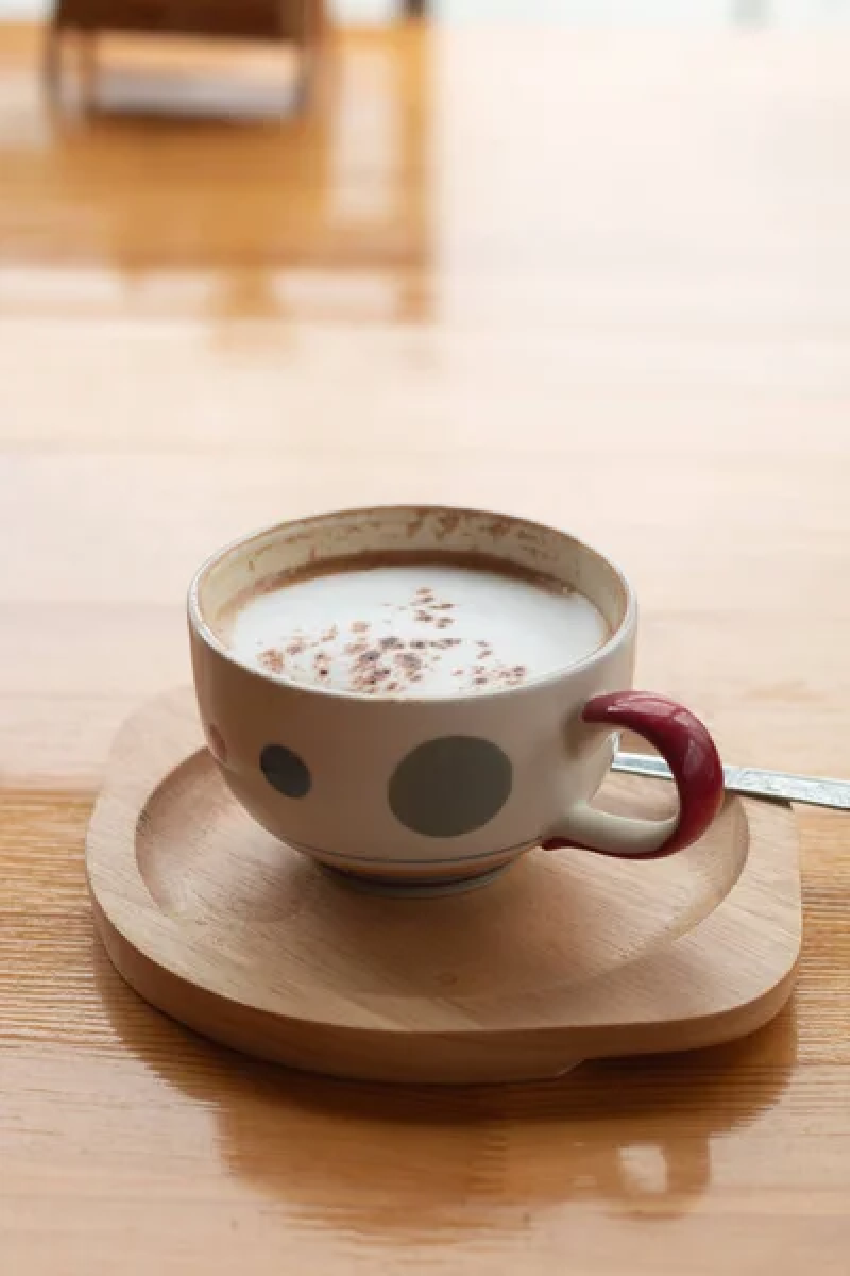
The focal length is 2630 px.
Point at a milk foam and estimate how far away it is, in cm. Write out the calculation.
Position in the image: (417, 630)
Edge pixels: (230, 630), (604, 630)
Size in pixels = 604 − 230 = 374 px
Real size ≈ 8.8 cm
Depth = focal length × real size / size in pixels = 2630 × 8.8 / 374 = 61.9 cm
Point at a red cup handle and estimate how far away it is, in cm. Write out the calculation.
Position in the image: (681, 762)
Edge pixels: (619, 855), (681, 707)
Size in pixels = √((681 − 619)² + (855 − 707)²) = 160 px
Real size ≈ 3.5 cm
Depth = focal length × real size / size in pixels = 2630 × 3.5 / 160 = 57.5 cm
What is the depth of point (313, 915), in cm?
60.0
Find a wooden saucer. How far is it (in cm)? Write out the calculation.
Position in the image: (438, 951)
Edge pixels: (94, 900), (789, 970)
Size in pixels = √((789 − 94)² + (970 − 900)²) = 699 px
Real size ≈ 15.6 cm
Depth = focal length × real size / size in pixels = 2630 × 15.6 / 699 = 58.7 cm
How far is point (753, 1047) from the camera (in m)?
0.574
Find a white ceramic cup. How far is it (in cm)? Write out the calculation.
Position in the image: (440, 745)
Edge pixels: (194, 668), (721, 779)
Size in pixels = √((721 − 194)² + (779 − 668)²) = 539 px
Real size ≈ 11.8 cm
Depth = focal length × real size / size in pixels = 2630 × 11.8 / 539 = 57.6 cm
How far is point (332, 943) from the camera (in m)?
0.589
